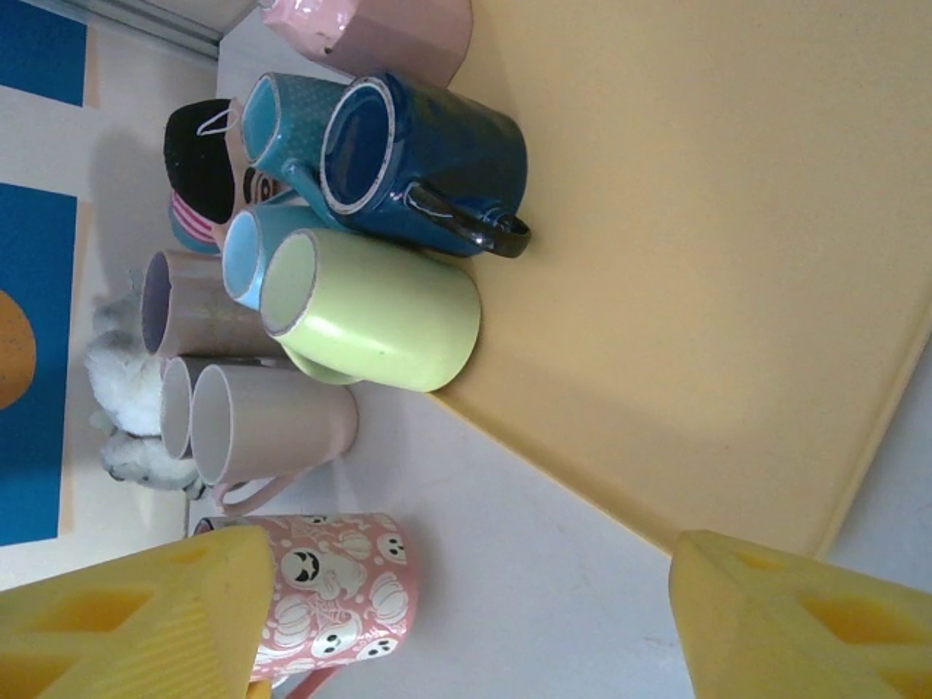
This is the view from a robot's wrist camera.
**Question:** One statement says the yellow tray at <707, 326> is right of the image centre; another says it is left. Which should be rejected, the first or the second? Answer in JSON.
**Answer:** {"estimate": "the second"}

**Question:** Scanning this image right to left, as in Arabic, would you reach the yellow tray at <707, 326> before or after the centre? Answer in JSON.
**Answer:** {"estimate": "before"}

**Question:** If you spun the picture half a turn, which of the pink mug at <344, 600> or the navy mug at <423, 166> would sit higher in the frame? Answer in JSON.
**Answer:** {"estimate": "the pink mug"}

